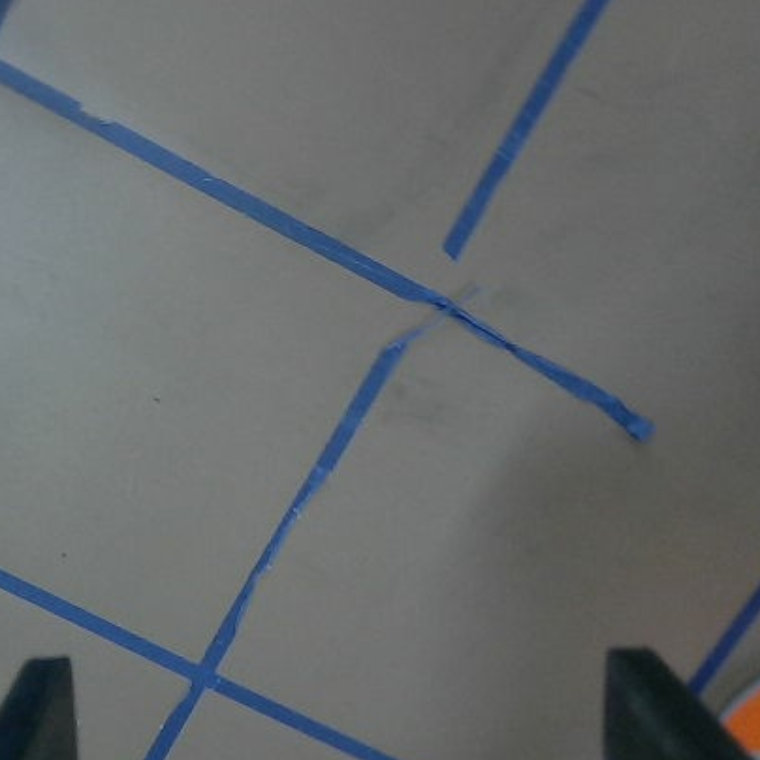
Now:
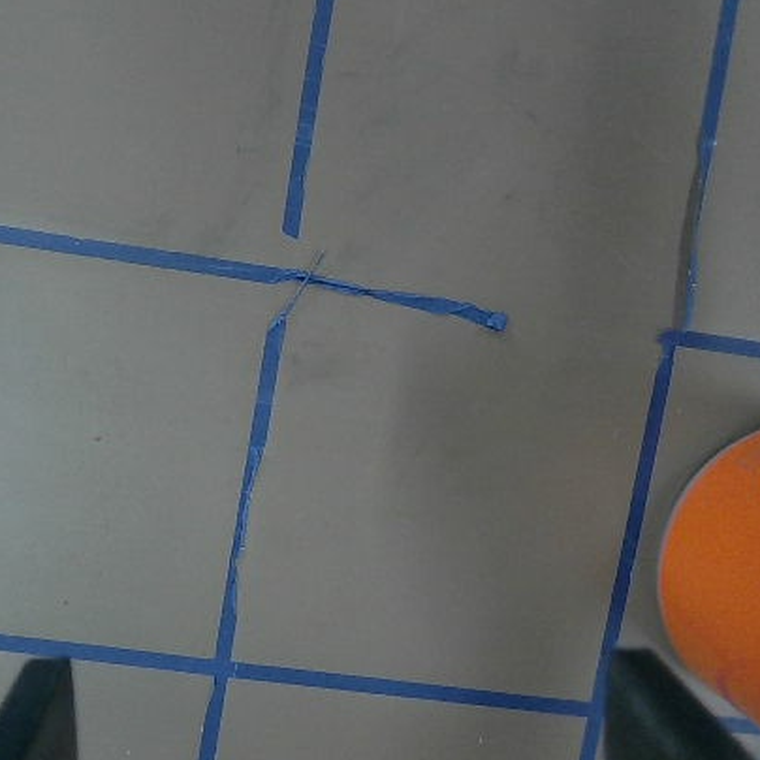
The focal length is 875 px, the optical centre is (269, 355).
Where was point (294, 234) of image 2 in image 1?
[453, 254]
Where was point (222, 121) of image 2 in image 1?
[422, 97]
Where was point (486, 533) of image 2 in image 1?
[534, 643]
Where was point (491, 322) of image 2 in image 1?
[633, 427]
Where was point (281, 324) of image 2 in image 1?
[399, 348]
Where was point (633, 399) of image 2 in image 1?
[751, 563]
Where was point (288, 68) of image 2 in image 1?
[521, 61]
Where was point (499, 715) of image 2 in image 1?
out of view
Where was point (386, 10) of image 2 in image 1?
[661, 32]
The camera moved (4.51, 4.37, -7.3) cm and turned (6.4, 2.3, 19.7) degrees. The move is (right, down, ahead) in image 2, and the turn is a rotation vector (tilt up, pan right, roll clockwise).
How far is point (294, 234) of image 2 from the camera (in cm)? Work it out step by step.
Same point in image 1: (453, 254)
Lens distortion: small
With the camera's turn undone = (453, 254) rotated by (-6.4, -2.3, -19.7) degrees = (388, 302)
Shift in x = 388 - 294 = 94 px
Pixels from centre = 388 - 269 = 119 px
Depth = (focal length * move right - pixels from centre * move ahead) / shift = (875 * 4.51 - 119 * (-7.3)) / 94 = (3946.25 - (-868.7)) / 94 = 4814.95 / 94 = 51.2 cm
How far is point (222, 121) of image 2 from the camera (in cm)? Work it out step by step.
Same point in image 1: (422, 97)
Lens distortion: small
With the camera's turn undone = (422, 97) rotated by (-6.4, -2.3, -19.7) degrees = (307, 170)
Shift in x = 307 - 222 = 85 px
Pixels from centre = 307 - 269 = 38 px
Depth = (focal length * move right - pixels from centre * move ahead) / shift = (875 * 4.51 - 38 * (-7.3)) / 85 = (3946.25 - (-277.4)) / 85 = 4223.65 / 85 = 49.7 cm
